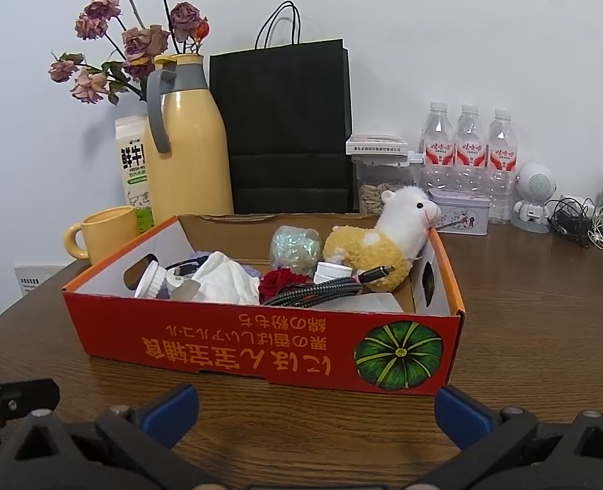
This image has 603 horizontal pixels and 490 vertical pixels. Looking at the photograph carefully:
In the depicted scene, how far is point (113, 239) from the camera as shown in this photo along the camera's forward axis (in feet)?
1.665

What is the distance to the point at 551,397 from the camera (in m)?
0.214

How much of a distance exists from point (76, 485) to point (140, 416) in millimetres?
45

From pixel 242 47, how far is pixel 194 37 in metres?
0.224

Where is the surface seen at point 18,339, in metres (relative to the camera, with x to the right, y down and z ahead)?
(-0.347, 0.098, 0.332)

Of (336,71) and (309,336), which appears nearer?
(309,336)

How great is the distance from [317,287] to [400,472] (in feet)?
0.492

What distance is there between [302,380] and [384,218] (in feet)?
0.650

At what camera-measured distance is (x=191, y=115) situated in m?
0.512

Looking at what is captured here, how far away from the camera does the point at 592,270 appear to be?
432 mm

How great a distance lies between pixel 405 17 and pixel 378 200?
38.4 cm

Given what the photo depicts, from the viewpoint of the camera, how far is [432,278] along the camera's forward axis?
12.14 inches

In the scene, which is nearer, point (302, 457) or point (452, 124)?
point (302, 457)

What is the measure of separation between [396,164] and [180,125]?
338 mm

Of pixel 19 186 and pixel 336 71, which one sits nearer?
pixel 336 71

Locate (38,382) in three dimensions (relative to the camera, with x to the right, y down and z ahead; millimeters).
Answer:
(-140, 65, 144)

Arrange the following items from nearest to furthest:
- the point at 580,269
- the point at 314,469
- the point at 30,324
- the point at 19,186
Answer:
the point at 314,469 → the point at 30,324 → the point at 580,269 → the point at 19,186

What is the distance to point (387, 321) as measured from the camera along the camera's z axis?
21.7cm

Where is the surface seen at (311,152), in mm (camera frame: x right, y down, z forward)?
(17, -160, 615)

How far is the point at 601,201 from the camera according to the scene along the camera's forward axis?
56.7 cm

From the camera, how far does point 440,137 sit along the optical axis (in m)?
0.631

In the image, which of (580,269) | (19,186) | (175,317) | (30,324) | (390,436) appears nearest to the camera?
(390,436)

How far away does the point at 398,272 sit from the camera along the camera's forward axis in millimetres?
356
